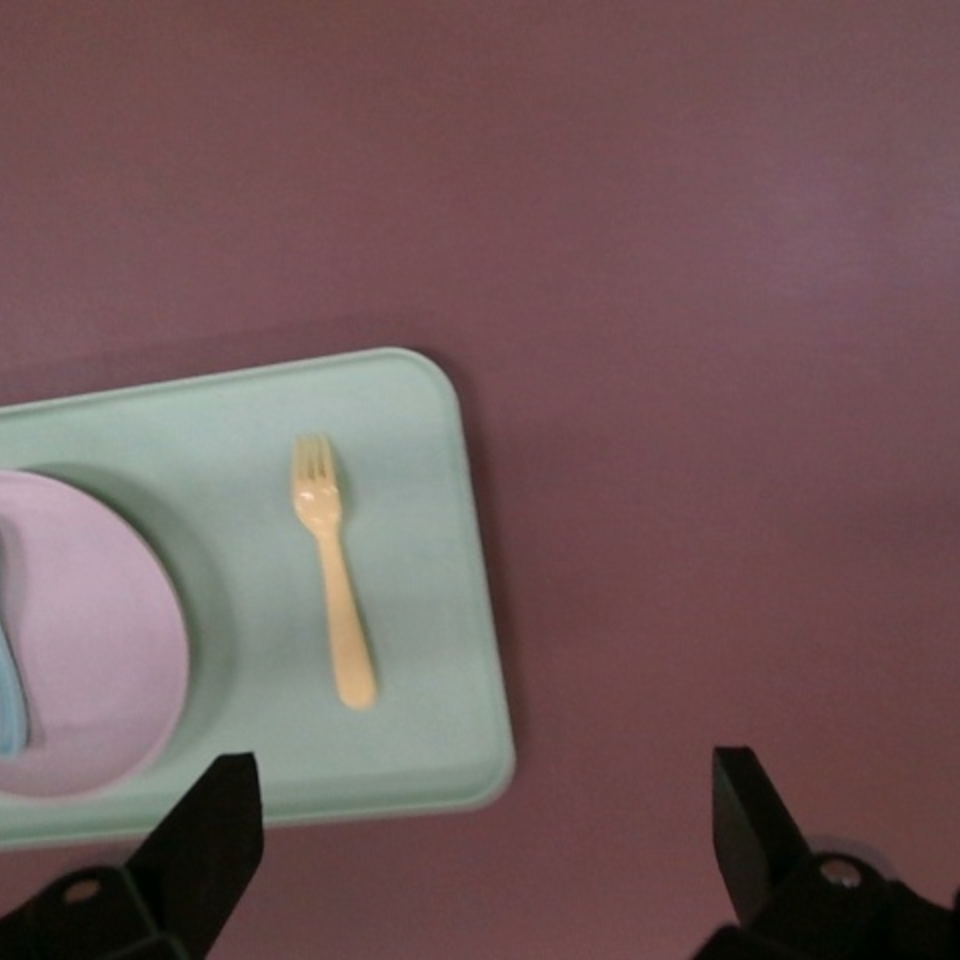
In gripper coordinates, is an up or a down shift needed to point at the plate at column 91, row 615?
For pointing at the plate at column 91, row 615, the required vertical shift in the gripper's own frame is down.
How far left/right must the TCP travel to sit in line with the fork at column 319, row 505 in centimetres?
The left/right displacement of the fork at column 319, row 505 relative to the tool tip is 10.4 cm left.
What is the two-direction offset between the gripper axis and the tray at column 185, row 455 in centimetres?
Before approaching the tray at column 185, row 455, the arm must first move 18.2 cm left and 4.5 cm up.
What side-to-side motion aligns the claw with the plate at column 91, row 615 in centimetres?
I need to move sideways to line up with the plate at column 91, row 615, and the move is 24.3 cm left.
